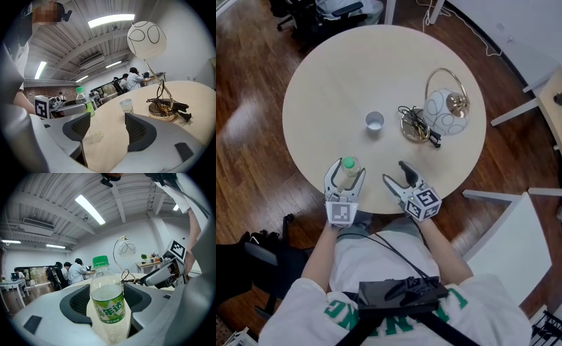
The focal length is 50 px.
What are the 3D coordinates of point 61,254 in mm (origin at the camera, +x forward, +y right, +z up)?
(3486, -3849, 424)

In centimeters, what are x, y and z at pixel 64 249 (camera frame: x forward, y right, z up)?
(335.7, -341.3, 75.2)

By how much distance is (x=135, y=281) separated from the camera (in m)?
0.363

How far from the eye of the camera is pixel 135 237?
6.711 feet

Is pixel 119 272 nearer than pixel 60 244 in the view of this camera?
Yes

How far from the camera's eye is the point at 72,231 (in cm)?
238.1

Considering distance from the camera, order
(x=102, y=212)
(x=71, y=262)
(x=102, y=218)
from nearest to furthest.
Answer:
(x=102, y=218), (x=102, y=212), (x=71, y=262)

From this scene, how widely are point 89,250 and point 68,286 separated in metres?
2.744

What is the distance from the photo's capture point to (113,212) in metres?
1.724

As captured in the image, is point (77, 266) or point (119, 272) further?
point (119, 272)

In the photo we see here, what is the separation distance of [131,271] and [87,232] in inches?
130.16

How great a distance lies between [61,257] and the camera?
346.4cm

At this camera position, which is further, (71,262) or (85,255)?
(71,262)

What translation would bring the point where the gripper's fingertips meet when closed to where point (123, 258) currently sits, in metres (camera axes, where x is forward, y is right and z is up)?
(2.198, 0.738, 0.081)

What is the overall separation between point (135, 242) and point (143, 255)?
2.468ft

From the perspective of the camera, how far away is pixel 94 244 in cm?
288.6

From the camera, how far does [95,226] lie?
2.487m

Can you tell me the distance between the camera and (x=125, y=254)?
1.055ft

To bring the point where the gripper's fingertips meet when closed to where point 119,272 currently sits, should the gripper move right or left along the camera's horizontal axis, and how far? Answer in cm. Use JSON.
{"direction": "right", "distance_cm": 59.0}

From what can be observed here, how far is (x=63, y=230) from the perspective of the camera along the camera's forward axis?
6.547 ft

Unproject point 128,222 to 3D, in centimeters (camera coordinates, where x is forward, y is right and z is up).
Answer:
(203.3, 106.0, 172.9)

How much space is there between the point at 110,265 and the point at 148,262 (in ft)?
5.502

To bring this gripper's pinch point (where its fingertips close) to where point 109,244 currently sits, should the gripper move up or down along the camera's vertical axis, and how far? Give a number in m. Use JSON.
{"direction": "up", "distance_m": 0.807}

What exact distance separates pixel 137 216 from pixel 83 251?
3695 mm

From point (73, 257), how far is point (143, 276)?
4.541 meters

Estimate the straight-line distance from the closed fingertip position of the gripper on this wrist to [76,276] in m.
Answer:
1.349

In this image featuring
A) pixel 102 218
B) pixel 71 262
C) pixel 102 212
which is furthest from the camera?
pixel 71 262
